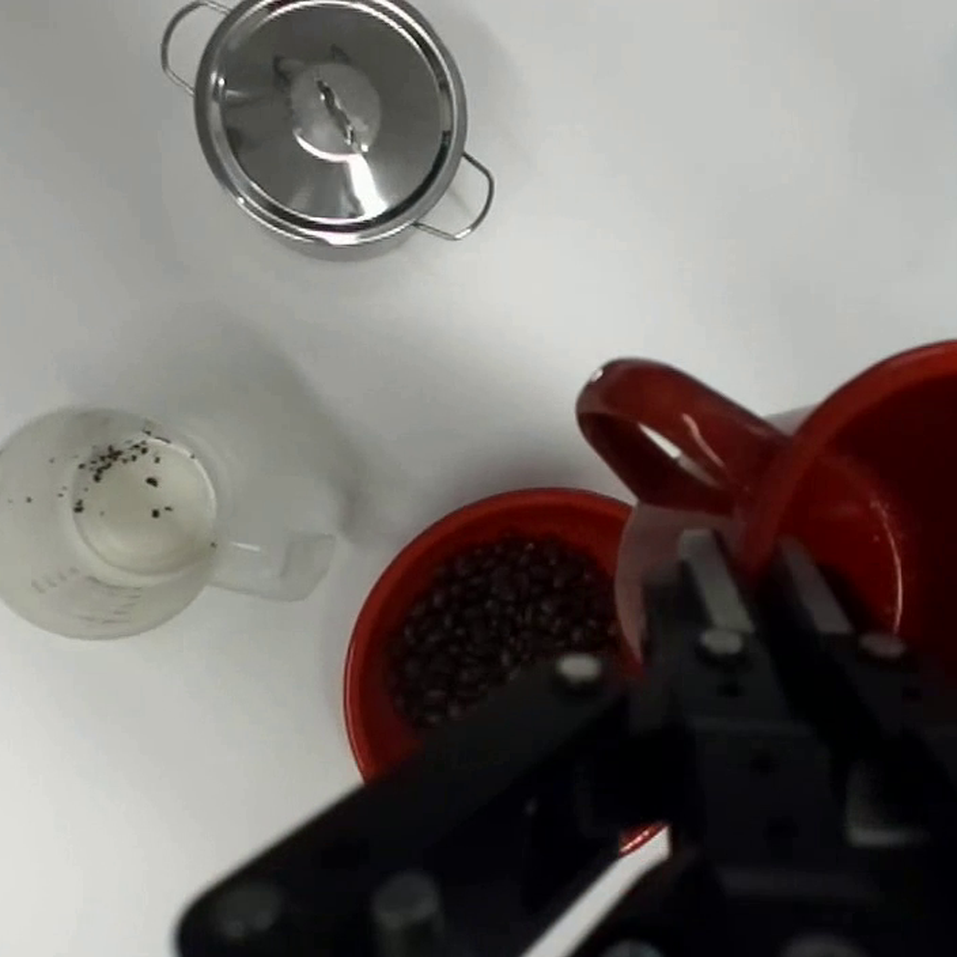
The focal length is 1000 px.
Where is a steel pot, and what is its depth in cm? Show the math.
Pixel: (326, 86)
Edge pixels: (197, 128), (465, 128)
Size in pixels = 465 − 197 = 268 px
Actual size ≈ 9.7 cm
Depth = focal length × actual size ÷ size in pixels = 1000 × 9.7 ÷ 268 = 36.2 cm
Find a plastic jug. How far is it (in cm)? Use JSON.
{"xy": [121, 514], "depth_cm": 42.5}
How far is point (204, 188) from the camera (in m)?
0.42
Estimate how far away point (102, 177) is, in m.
0.41
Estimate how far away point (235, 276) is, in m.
0.43
